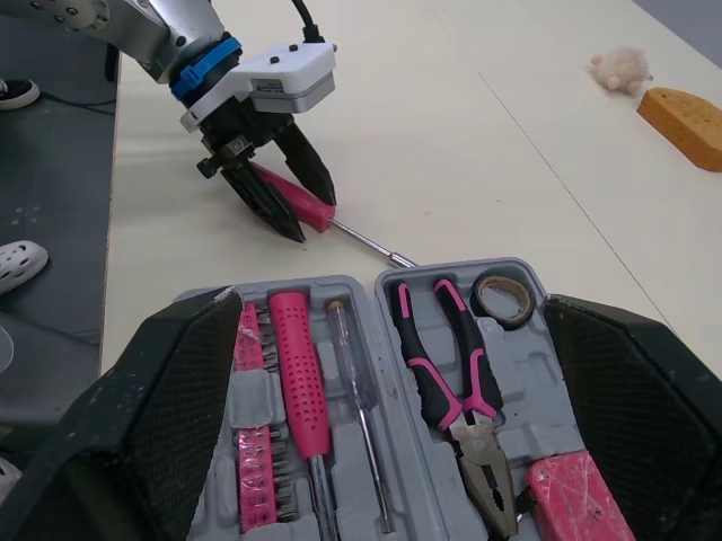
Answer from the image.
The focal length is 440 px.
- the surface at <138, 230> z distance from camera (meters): 0.318
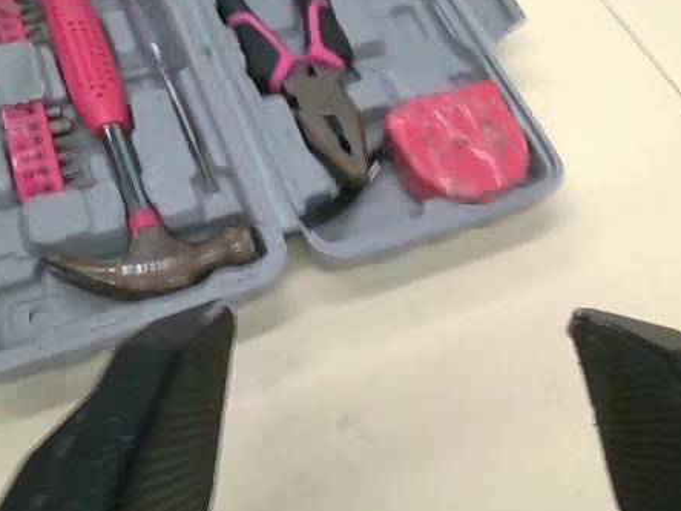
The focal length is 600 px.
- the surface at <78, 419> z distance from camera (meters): 0.066
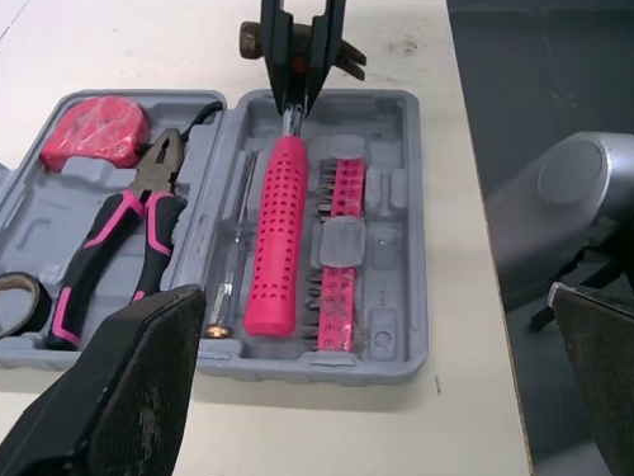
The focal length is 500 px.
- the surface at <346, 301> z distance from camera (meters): 0.243
